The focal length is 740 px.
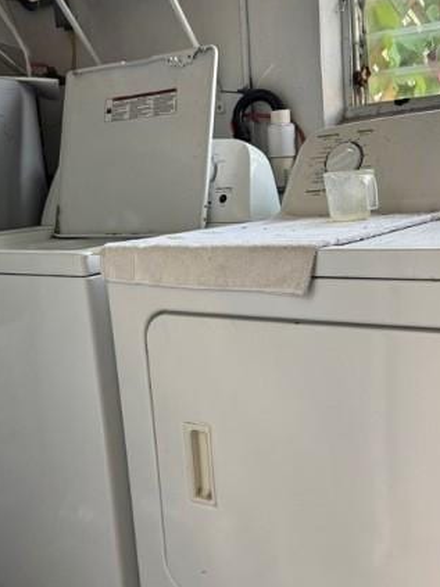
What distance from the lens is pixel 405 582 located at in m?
1.00

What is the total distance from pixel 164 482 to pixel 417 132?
2.76 feet

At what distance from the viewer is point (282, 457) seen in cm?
110

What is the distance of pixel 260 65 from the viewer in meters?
2.01

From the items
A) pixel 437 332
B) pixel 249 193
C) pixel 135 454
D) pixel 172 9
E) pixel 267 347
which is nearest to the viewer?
pixel 437 332

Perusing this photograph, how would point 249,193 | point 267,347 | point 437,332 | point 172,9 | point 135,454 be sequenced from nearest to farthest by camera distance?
point 437,332
point 267,347
point 135,454
point 249,193
point 172,9

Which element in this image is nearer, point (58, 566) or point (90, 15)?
point (58, 566)

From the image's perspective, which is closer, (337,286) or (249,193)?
(337,286)

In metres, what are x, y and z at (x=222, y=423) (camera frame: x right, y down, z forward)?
(0.00, 0.21, 1.16)

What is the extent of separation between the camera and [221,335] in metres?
1.14

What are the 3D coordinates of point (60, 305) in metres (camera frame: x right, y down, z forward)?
(-0.29, 0.02, 1.34)

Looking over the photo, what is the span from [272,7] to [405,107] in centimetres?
45

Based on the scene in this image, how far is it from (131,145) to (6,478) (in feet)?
2.78

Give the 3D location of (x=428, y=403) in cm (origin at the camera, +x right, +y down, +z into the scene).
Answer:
(27, 14, 94)

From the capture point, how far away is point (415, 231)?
3.78ft

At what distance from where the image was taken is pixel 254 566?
117 cm

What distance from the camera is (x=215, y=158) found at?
1.76 meters

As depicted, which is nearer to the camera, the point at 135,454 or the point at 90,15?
the point at 135,454

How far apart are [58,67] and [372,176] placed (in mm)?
1479

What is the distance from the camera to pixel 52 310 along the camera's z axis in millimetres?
1356

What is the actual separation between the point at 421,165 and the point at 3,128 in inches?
49.6

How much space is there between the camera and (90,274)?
130cm

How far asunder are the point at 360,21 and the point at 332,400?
1276mm
